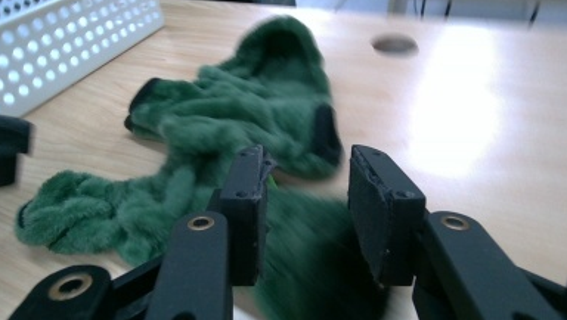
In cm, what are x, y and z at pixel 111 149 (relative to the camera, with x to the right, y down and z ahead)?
(-14.5, -0.9, 26.9)

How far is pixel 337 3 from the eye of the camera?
193.1 centimetres

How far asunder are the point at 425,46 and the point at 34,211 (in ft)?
1.25

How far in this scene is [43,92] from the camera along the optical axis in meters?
0.32

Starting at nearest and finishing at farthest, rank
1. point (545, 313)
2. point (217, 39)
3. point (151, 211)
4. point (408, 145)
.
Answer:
1. point (545, 313)
2. point (151, 211)
3. point (408, 145)
4. point (217, 39)

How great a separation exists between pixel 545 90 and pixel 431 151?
13.9cm

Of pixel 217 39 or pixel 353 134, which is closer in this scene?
pixel 353 134

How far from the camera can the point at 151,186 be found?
21.8 cm

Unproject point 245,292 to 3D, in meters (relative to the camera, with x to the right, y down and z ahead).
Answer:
(-0.020, 0.072, 0.175)

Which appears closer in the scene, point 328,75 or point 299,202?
point 299,202

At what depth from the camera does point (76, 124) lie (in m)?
0.30

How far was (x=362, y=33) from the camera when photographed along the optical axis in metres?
0.39

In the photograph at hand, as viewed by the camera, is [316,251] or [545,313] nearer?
[545,313]

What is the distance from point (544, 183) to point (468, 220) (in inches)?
7.57

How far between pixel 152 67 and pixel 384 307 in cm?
34.3

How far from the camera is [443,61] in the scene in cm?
32.8

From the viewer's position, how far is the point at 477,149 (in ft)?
0.78

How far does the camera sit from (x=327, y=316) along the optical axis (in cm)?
13.7

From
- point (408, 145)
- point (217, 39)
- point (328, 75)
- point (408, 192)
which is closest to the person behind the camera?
point (408, 192)

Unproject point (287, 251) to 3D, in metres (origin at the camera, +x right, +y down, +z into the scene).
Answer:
(0.002, 0.043, 0.152)

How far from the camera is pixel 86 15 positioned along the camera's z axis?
0.34 metres

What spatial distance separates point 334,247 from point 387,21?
14.01 inches

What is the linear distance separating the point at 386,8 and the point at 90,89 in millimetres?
1868
